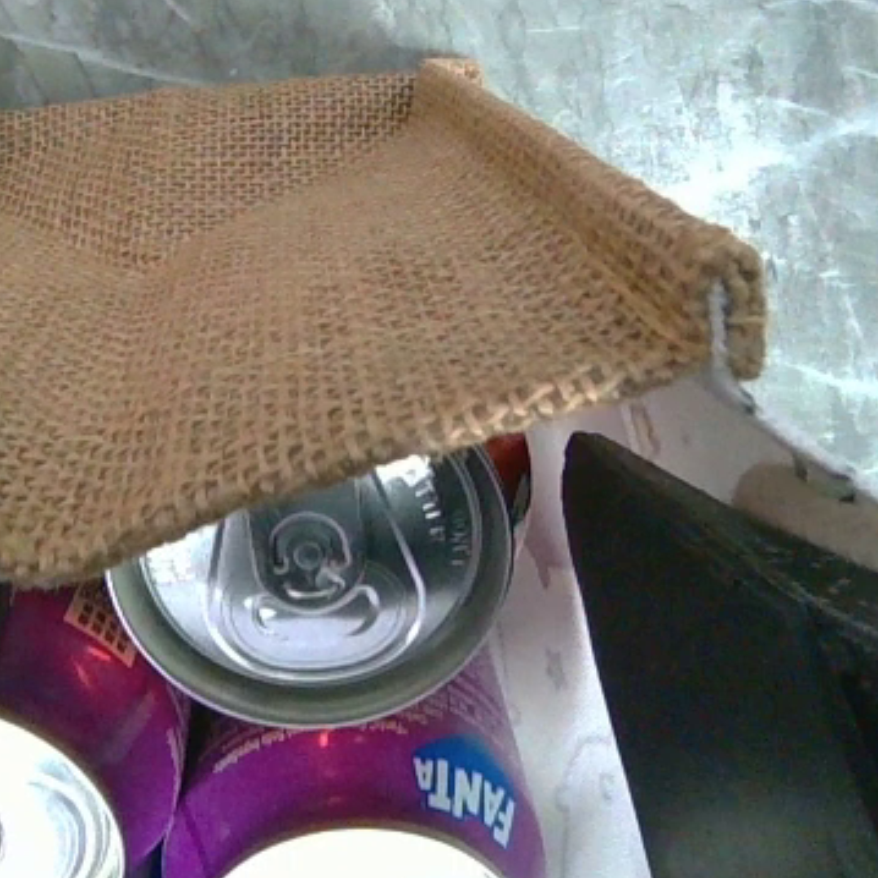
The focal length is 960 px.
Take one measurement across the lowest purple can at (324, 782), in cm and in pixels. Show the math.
Real size ≈ 5.5 cm
Edge pixels: (189, 782), (522, 782)
Apparent size = 522 - 189 = 333 px
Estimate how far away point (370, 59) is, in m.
0.218
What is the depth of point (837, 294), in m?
0.234
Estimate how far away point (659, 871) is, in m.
0.103
